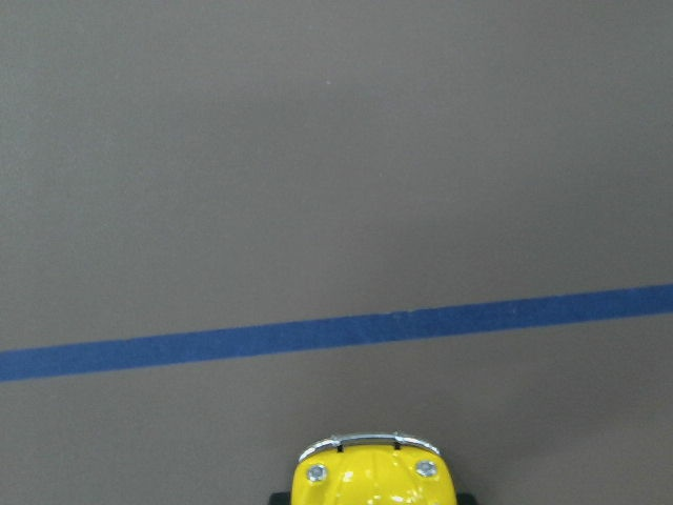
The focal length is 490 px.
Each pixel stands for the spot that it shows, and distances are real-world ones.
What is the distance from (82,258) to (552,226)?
0.552 feet

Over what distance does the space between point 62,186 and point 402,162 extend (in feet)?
0.405

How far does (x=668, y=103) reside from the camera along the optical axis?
189 mm

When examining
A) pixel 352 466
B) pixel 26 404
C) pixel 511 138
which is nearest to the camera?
pixel 352 466

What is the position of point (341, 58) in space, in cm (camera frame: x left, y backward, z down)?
(-0.2, -18.8, -7.6)

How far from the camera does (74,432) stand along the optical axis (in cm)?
16.1

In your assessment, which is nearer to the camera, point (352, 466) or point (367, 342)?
point (352, 466)

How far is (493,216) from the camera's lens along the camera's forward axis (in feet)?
0.585

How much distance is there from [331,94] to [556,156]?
0.088m

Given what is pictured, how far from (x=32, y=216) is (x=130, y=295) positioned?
0.046 m

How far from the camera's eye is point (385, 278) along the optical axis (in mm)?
173

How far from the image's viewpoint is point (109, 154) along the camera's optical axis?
178 mm

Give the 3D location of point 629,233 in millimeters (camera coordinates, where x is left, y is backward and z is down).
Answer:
(-107, -178, -8)

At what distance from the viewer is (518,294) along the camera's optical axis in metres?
0.173

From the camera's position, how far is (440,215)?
17.8 centimetres

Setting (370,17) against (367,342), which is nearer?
(367,342)

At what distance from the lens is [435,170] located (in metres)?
0.181

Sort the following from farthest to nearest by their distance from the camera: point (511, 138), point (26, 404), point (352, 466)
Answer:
point (511, 138) → point (26, 404) → point (352, 466)

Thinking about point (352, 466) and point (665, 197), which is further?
point (665, 197)

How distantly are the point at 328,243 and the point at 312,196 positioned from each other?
1.9cm

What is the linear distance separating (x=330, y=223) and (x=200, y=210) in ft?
0.154

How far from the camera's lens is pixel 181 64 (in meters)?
0.186

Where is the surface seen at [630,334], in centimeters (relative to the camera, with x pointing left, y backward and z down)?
(-10.4, -17.2, 2.8)
